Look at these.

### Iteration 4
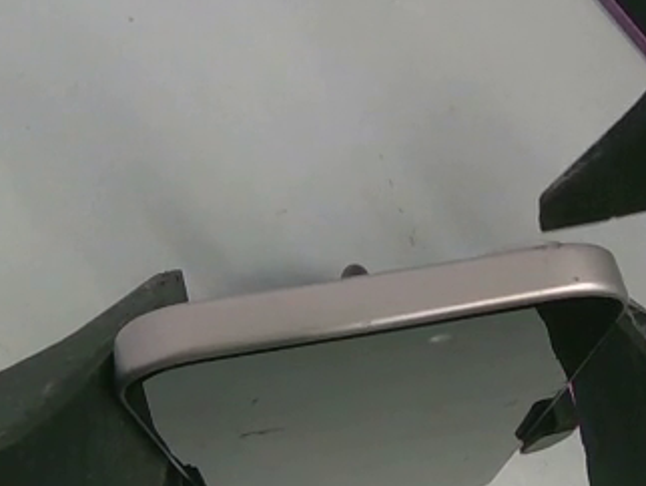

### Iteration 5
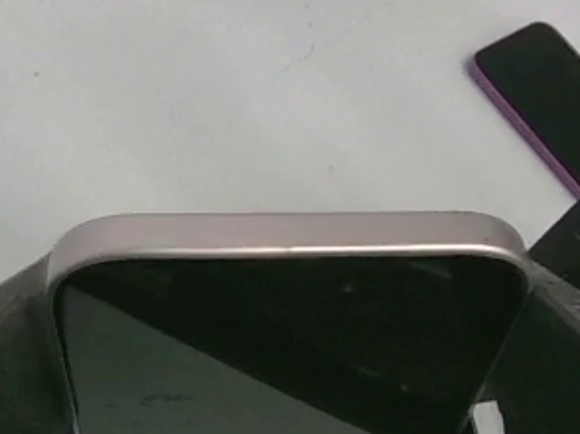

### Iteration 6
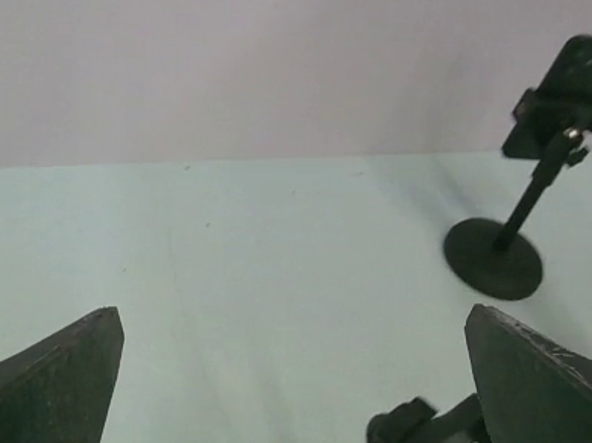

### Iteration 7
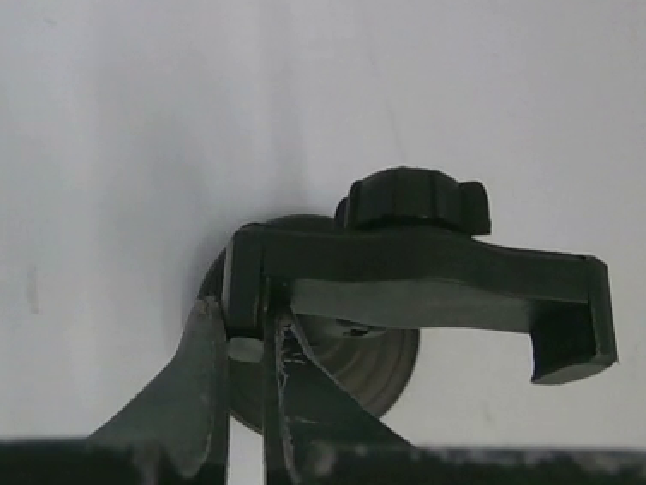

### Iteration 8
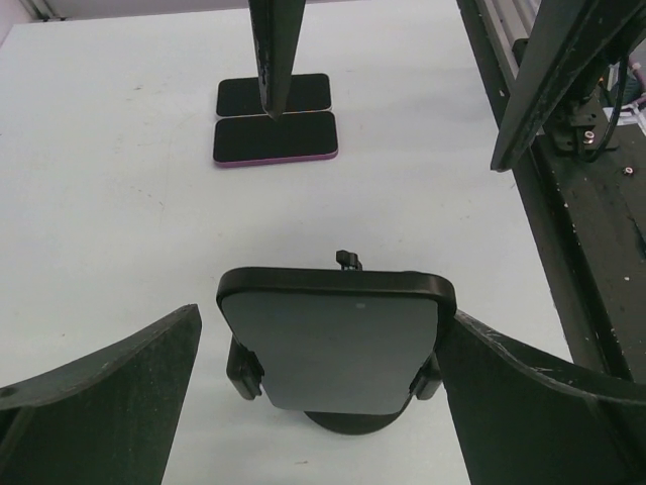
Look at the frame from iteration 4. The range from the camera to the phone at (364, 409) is 135 millimetres.
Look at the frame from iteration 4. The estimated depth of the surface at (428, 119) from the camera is 407 millimetres.
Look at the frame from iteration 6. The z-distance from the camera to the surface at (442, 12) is 640 millimetres.
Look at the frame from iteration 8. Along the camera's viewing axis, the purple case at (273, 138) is 466 millimetres out.
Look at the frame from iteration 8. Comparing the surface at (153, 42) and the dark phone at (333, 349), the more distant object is the surface at (153, 42).
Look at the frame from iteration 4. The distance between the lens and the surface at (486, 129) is 408 millimetres.
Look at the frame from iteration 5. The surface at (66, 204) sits 400 millimetres from the camera.
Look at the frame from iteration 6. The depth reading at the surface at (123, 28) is 553 millimetres.
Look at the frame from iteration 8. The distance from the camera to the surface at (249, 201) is 437 millimetres.
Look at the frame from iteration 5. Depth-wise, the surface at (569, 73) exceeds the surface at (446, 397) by 340 millimetres.
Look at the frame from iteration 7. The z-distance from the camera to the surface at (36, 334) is 329 millimetres.
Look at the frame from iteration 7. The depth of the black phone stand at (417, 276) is 124 millimetres.
